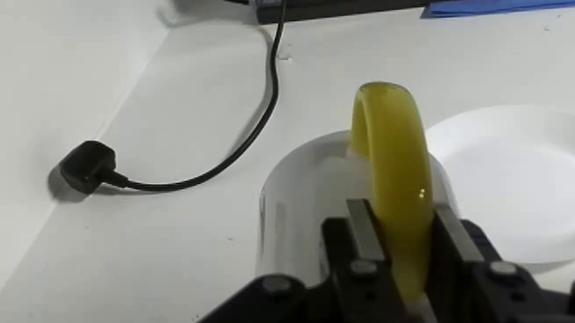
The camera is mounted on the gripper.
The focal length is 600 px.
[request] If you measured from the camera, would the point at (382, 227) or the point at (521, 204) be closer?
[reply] The point at (382, 227)
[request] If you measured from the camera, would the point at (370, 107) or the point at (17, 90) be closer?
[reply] The point at (370, 107)
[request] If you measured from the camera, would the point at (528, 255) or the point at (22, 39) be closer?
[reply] The point at (528, 255)
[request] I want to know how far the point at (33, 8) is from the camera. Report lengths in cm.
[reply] About 59.1 centimetres
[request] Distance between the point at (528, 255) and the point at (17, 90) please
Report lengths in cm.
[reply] About 46.5 centimetres
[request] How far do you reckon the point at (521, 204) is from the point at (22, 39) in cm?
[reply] About 47.4 centimetres
